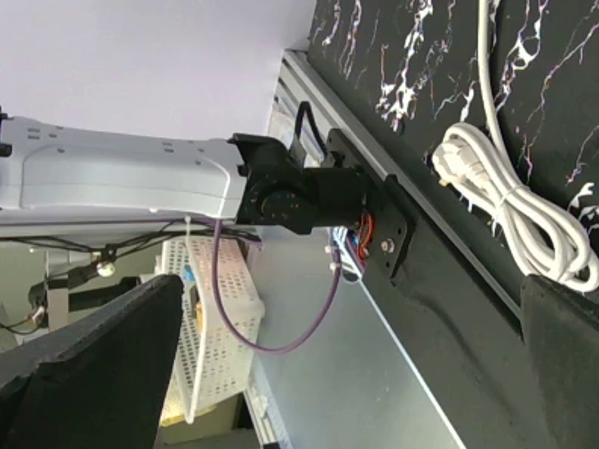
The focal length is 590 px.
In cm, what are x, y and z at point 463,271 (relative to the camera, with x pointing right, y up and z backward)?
(13.6, -3.9, -47.9)

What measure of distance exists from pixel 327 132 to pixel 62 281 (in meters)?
0.483

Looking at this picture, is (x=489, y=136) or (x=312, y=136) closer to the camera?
(x=489, y=136)

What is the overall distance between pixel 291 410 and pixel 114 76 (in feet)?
1.697

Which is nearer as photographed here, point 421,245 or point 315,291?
point 421,245

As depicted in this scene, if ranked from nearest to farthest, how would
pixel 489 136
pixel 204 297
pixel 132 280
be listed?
pixel 489 136 < pixel 204 297 < pixel 132 280

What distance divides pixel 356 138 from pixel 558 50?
0.291 metres

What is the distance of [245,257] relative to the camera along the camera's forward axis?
1.027 meters

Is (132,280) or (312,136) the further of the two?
(132,280)

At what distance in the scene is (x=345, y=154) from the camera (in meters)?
0.661

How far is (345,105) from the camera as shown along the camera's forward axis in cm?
68.5

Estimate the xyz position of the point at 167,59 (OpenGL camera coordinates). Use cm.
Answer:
(-17.4, 22.0, -80.2)

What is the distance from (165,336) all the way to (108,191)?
382 mm

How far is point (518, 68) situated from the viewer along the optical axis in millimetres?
416

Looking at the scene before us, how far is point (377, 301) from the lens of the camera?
2.008 ft

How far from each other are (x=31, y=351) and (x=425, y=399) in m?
0.485

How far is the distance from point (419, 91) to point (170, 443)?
2.318m

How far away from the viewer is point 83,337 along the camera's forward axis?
0.346 ft

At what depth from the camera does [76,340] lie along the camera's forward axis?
10.4 centimetres

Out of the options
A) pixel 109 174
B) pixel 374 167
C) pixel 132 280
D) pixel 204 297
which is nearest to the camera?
pixel 109 174

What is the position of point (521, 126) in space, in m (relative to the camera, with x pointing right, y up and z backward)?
(0.161, 0.072, -0.416)

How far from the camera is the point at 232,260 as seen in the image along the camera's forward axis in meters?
1.017

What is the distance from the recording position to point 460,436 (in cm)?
48.8
